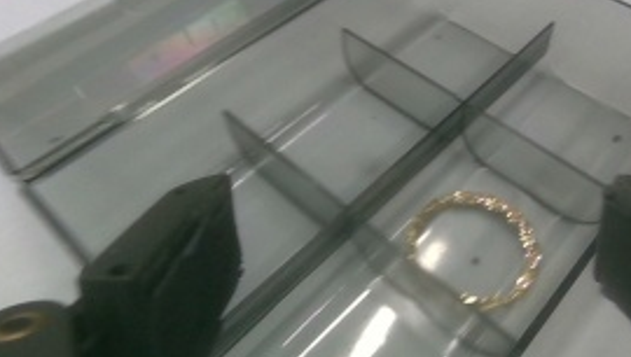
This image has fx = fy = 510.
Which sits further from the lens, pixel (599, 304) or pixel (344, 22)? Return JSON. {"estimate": "pixel (344, 22)"}
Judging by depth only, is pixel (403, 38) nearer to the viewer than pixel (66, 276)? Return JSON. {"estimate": false}
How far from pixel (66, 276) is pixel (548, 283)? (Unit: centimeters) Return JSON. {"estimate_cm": 15.8}
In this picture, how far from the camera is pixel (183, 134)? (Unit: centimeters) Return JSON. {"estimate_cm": 20.6}
